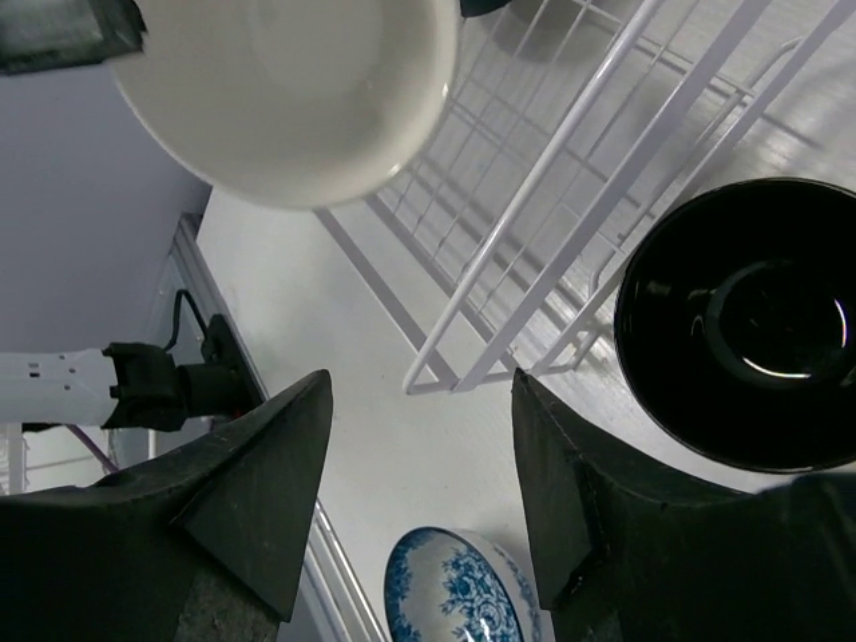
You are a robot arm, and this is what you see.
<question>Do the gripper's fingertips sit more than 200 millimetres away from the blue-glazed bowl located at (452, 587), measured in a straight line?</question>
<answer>yep</answer>
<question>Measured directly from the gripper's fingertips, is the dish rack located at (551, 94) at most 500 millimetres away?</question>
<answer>yep</answer>
